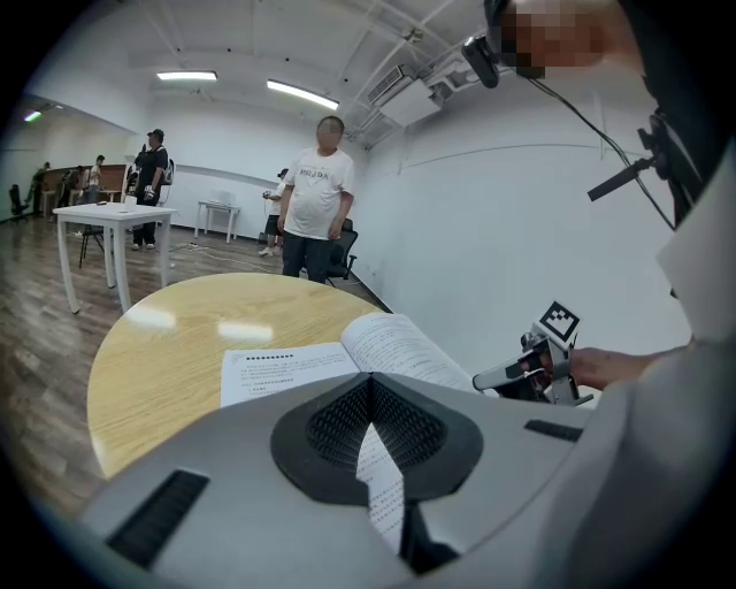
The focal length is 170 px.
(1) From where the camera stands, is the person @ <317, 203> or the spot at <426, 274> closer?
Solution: person @ <317, 203>
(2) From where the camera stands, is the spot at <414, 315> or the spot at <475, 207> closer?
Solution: spot at <475, 207>
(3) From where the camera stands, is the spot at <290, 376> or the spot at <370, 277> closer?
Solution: spot at <290, 376>
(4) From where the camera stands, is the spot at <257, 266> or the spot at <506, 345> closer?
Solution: spot at <506, 345>
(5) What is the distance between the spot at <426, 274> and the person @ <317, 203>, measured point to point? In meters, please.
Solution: 1.29
